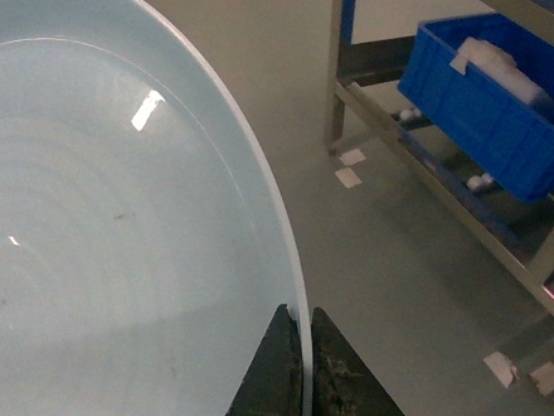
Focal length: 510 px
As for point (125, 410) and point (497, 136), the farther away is point (497, 136).
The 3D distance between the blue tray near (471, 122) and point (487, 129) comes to 4 centimeters.
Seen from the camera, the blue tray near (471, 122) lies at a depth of 107 centimeters.
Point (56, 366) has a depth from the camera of 12 centimeters.
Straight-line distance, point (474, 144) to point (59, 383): 108 centimeters.
